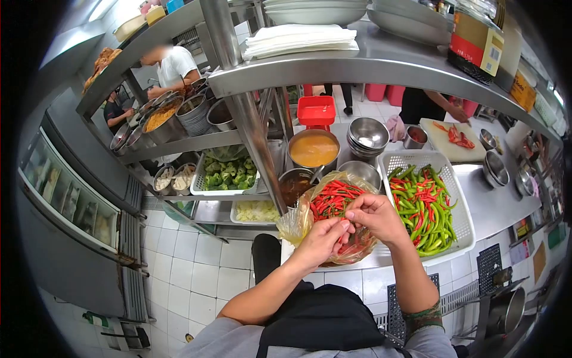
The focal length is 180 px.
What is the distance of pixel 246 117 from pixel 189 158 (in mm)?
788

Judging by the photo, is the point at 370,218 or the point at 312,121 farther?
the point at 312,121

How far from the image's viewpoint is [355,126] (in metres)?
0.70

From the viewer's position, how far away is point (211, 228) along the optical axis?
122.1 cm

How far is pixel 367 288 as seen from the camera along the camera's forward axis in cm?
115.8

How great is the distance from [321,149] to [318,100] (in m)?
0.21

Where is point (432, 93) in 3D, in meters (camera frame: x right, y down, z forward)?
(0.736, -0.475, 0.710)

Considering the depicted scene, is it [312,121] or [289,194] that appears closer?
[289,194]

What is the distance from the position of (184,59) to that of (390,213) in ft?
3.98

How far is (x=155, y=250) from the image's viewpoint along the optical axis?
137.2cm

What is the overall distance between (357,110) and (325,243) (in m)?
2.25

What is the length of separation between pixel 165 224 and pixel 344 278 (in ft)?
5.84

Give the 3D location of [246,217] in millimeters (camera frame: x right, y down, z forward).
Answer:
(-274, 192, 939)

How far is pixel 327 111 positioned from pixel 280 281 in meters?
0.64

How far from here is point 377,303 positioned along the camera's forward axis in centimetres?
111.7

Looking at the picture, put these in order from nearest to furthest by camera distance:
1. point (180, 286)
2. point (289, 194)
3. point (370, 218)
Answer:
1. point (370, 218)
2. point (289, 194)
3. point (180, 286)

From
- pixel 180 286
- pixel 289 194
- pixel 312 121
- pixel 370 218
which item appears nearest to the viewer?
pixel 370 218

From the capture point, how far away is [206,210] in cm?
103.1

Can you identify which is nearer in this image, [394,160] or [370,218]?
[370,218]

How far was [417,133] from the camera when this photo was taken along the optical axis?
0.72m

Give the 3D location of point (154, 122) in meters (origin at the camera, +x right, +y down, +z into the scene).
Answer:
(-0.449, -0.184, 0.422)

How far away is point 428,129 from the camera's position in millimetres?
775

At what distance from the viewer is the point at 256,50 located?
6.83 inches
